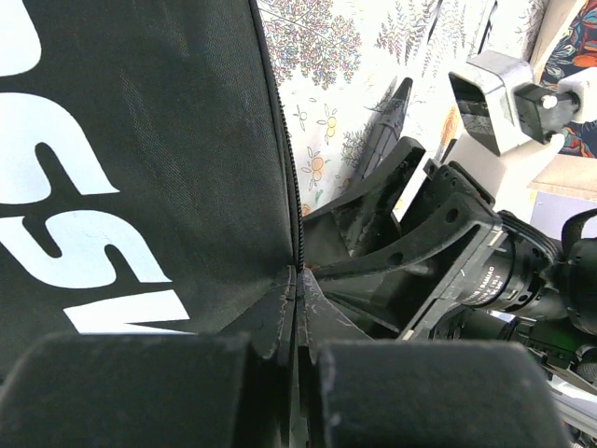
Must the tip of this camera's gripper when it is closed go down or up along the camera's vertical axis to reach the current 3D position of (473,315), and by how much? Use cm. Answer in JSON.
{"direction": "down", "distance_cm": 11.9}

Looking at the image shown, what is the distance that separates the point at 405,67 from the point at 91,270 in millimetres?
319

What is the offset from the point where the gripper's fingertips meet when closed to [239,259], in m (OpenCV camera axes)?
(-0.023, -0.006, 0.003)

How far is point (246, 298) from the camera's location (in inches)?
6.28

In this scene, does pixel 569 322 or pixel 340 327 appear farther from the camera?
pixel 569 322

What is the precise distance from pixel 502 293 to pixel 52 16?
249mm

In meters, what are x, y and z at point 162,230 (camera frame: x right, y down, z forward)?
(-0.058, 0.001, 0.153)

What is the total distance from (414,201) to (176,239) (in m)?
0.145

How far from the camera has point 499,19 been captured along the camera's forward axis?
43.9cm

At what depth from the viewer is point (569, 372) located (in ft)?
0.785

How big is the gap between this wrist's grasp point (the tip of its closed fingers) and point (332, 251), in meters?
0.101

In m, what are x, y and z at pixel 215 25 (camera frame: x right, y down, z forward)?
(-0.028, -0.067, 0.120)

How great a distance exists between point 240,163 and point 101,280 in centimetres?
8.8

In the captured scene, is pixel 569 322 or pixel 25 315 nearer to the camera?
pixel 25 315

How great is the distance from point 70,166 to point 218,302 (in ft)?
0.271

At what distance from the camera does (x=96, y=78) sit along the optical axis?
12.8cm

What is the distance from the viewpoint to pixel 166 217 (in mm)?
150

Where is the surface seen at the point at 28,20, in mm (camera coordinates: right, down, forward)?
(-97, -74, 129)

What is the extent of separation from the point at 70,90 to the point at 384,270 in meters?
0.151

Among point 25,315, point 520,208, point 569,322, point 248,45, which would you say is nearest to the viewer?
point 248,45

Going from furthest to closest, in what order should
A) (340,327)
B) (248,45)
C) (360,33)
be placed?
(360,33) > (248,45) > (340,327)

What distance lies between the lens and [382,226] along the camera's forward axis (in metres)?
0.243

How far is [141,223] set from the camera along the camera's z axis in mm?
153

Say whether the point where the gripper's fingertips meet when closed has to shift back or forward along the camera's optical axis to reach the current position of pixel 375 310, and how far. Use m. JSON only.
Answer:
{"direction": "forward", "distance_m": 0.047}

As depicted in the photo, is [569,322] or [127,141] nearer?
[127,141]

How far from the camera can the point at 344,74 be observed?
0.298m

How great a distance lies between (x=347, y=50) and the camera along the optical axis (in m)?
0.294
